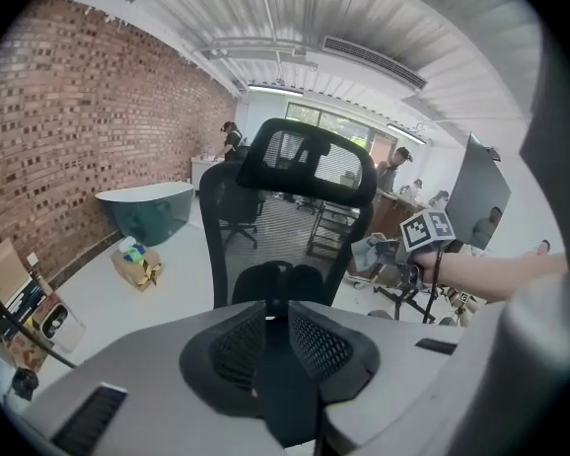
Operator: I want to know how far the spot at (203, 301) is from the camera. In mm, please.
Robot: 1001mm
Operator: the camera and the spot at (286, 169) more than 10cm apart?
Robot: Yep
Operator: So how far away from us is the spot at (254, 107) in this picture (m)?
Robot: 3.090m
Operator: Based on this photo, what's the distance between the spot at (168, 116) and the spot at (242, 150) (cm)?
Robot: 122.9cm
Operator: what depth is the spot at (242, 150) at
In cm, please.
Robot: 165.1cm
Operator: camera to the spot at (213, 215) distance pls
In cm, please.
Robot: 33.3cm
